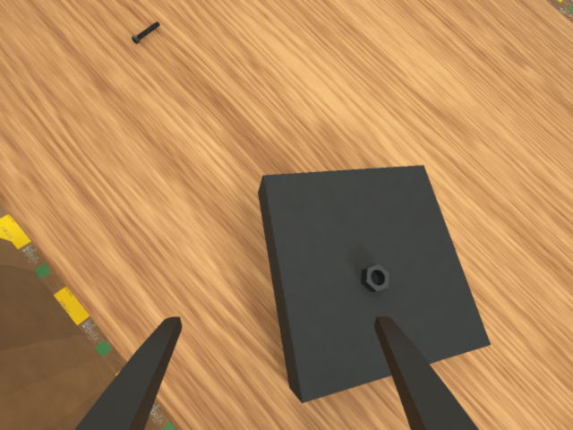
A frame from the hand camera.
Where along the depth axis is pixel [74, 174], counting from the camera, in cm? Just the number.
23.4
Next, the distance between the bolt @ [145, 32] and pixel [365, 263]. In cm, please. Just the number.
34.2
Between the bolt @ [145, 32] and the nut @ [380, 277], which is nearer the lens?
nut
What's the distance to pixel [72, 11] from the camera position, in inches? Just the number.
11.4
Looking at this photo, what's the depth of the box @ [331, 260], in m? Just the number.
0.219
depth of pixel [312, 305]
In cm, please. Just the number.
20.3
